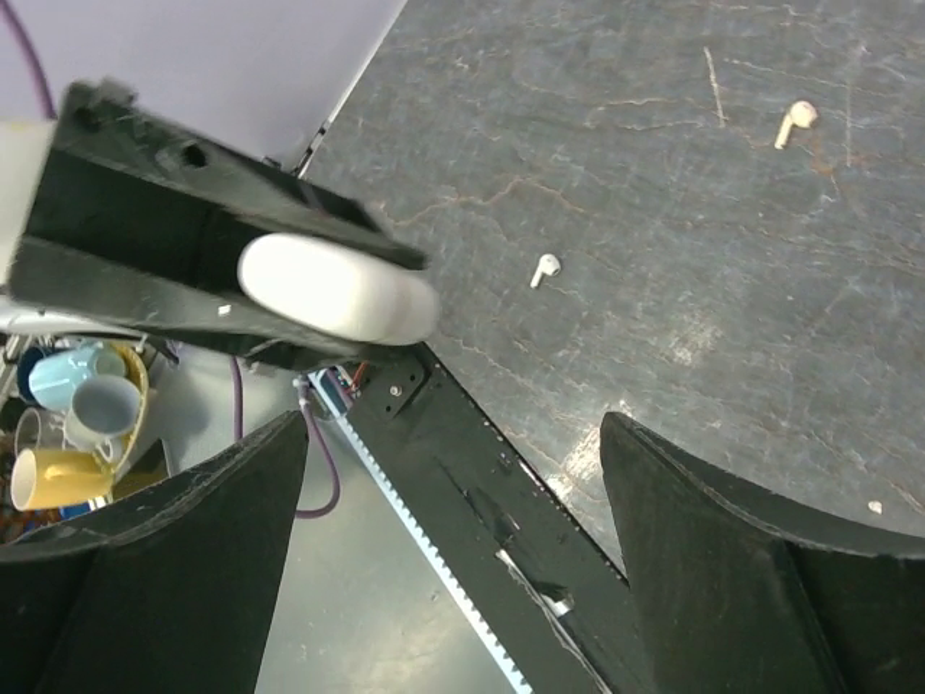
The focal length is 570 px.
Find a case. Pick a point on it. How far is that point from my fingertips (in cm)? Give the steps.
Where the fingertips would meet: pixel (452, 427), depth ≈ 14.9 cm
Case: pixel (336, 284), depth ≈ 14.3 cm
Ahead = object depth - fingertip depth = 14.3 - 14.9 = -0.6 cm
Right of the fingertips ≈ -3.0 cm
Down from the fingertips ≈ -3.7 cm
Total distance = √(ahead² + right² + down²) = √((-0.6)² + (-3.0)² + (-3.7)²) = 4.8 cm
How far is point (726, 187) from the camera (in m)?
0.405
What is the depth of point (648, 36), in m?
0.457
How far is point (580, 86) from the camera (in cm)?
48.6
